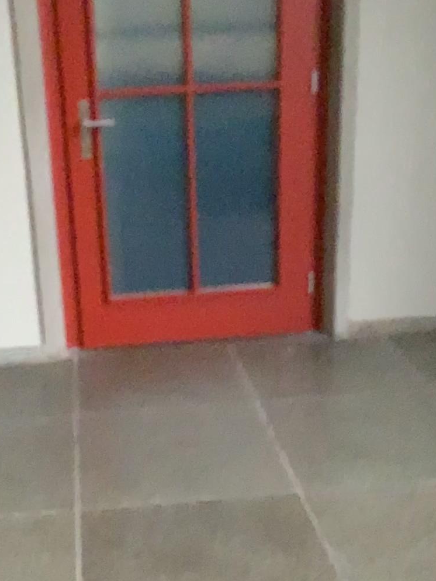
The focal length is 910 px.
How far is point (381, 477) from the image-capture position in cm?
292

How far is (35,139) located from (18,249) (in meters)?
0.46

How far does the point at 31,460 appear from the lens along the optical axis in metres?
3.08

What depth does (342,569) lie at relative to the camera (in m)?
2.44

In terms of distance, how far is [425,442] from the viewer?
3149 millimetres

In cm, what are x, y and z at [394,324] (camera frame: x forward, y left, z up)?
(419, -80, -15)

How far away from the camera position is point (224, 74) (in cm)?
383

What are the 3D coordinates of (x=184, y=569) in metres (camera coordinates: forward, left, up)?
(2.45, 0.09, -0.76)

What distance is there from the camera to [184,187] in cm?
392

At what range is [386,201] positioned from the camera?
4.03 metres

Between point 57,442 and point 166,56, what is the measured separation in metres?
1.64

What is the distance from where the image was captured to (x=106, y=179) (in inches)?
153

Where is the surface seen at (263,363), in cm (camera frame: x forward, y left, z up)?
(388, -19, -31)

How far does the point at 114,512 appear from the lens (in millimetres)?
2746
